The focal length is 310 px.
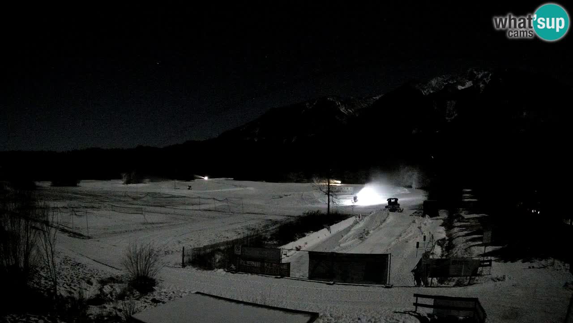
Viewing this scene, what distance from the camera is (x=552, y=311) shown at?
11.3m

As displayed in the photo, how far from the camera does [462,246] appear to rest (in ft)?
79.9

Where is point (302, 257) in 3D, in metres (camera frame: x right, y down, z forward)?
(1.25, 7.56, 24.78)

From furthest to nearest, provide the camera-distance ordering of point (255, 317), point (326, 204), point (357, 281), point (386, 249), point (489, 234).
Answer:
point (326, 204), point (386, 249), point (489, 234), point (357, 281), point (255, 317)

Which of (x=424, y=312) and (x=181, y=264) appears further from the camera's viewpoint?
(x=181, y=264)

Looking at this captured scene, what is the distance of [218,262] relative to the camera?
21.6 metres

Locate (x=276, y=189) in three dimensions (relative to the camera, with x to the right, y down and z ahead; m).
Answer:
(-2.43, 6.96, 79.56)

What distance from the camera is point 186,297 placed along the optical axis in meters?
8.28

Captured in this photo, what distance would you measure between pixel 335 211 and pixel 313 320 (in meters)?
44.0

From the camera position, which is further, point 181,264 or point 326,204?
point 326,204

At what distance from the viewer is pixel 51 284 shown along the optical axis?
1261 cm

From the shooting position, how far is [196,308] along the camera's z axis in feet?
25.6

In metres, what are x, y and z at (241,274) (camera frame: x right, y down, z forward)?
(-2.73, 6.77, 18.92)

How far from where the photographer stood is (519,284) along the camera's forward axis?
47.6 feet

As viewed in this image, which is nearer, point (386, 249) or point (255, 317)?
point (255, 317)

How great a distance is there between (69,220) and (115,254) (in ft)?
56.7

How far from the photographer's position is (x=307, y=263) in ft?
74.8

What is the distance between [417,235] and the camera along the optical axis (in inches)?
1228

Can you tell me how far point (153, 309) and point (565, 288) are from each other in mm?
16418

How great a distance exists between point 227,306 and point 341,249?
2073cm

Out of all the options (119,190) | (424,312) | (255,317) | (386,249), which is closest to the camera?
(255,317)

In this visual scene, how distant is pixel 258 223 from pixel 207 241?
10.4 metres

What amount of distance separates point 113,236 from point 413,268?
27144 millimetres
